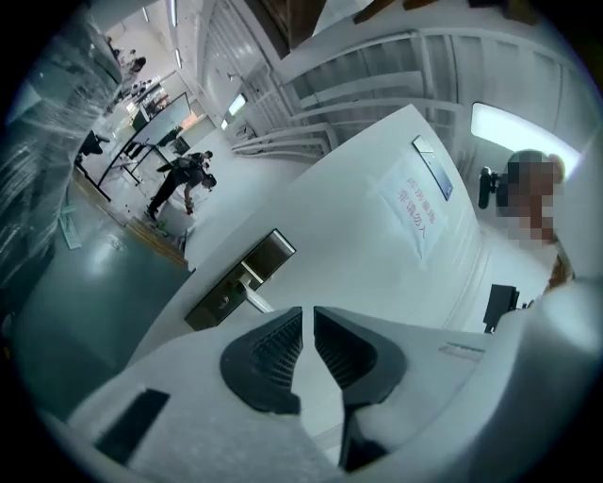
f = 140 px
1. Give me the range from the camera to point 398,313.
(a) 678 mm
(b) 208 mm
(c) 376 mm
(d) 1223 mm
(c)
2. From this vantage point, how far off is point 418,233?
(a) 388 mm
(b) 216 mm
(a)
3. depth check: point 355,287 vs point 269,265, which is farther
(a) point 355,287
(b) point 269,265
(a)
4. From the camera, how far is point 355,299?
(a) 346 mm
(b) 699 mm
(a)
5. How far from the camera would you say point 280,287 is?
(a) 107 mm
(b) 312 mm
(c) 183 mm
(b)
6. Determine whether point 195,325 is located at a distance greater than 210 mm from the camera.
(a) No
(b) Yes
(b)
